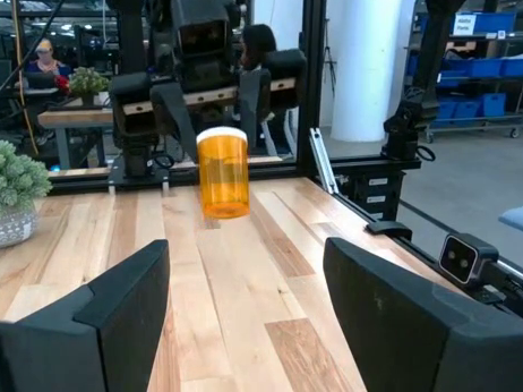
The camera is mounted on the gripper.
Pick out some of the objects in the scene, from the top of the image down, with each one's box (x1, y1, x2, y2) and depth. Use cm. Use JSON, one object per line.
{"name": "blue storage bin", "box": [474, 12, 516, 34], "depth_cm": 402.7}
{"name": "blue storage bin", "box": [469, 59, 503, 78], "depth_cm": 423.6}
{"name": "blue storage bin", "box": [444, 59, 472, 76], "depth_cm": 421.7}
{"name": "potted green plant", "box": [69, 68, 109, 105], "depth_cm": 225.2}
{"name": "blue storage bin", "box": [480, 93, 506, 117], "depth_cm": 441.1}
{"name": "wooden desk", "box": [37, 99, 113, 170], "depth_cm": 192.3}
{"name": "blue storage bin", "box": [453, 101, 481, 119], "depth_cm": 439.9}

